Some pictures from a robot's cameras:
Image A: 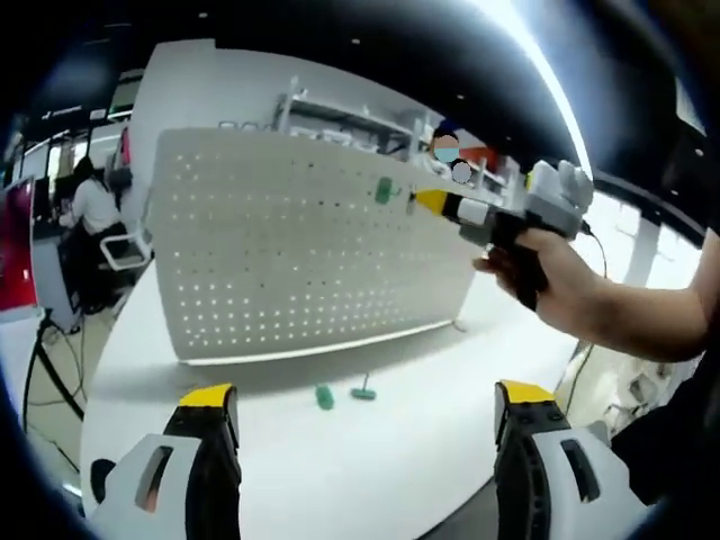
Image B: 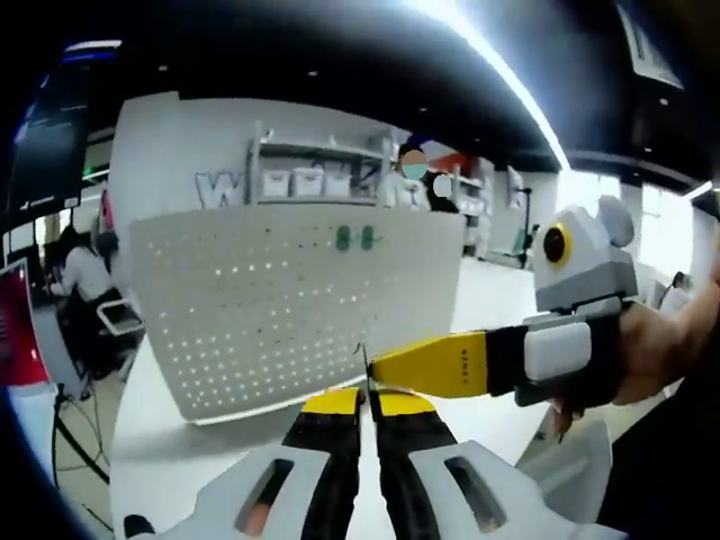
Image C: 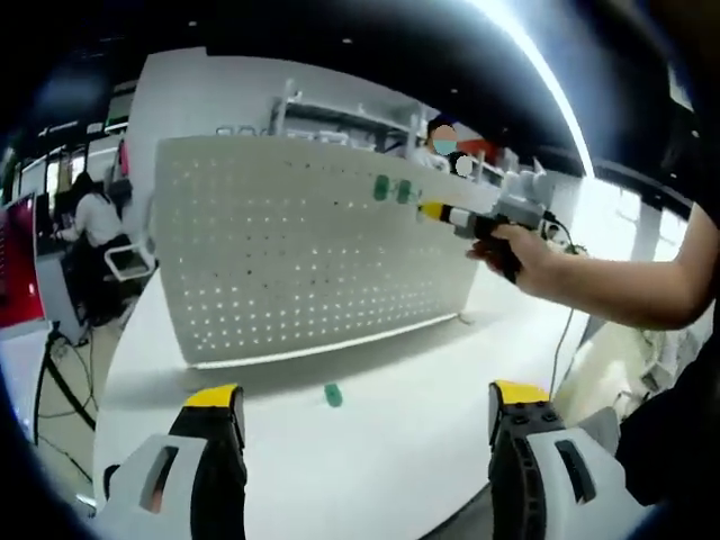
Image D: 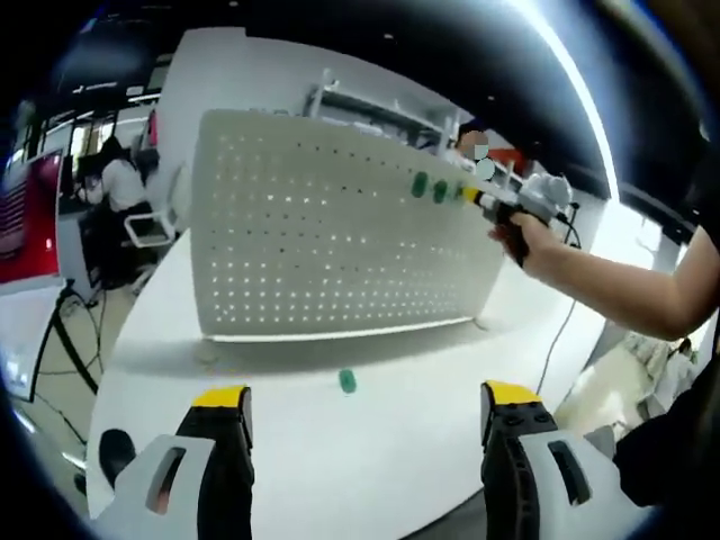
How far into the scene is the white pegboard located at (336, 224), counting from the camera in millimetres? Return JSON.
{"result_mm": 355}
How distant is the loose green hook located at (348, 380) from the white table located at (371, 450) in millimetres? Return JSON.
{"result_mm": 127}
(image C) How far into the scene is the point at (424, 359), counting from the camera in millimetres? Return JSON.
{"result_mm": 472}
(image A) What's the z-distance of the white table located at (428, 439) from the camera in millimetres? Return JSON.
{"result_mm": 301}
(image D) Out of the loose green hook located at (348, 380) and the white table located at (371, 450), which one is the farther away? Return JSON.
{"result": "loose green hook"}
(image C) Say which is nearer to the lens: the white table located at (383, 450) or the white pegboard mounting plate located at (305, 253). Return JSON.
{"result": "white table"}
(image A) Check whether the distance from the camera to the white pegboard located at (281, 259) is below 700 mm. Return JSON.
{"result": true}
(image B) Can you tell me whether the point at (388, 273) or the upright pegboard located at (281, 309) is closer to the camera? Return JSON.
{"result": "upright pegboard located at (281, 309)"}
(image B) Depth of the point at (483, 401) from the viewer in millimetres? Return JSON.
{"result_mm": 419}
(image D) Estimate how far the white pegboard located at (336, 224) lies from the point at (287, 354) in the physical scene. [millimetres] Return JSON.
{"result_mm": 238}
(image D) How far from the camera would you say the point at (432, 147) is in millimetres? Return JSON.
{"result_mm": 2841}
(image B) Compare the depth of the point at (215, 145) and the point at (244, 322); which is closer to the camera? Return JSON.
{"result": "point at (244, 322)"}
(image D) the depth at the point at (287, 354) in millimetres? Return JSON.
{"result_mm": 389}
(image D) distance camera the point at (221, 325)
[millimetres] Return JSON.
{"result_mm": 352}
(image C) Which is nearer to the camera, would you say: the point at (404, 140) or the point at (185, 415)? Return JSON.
{"result": "point at (185, 415)"}
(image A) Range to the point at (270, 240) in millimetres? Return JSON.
{"result_mm": 316}
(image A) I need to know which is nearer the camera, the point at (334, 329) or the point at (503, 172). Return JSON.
{"result": "point at (334, 329)"}
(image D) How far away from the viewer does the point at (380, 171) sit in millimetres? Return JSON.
{"result_mm": 339}
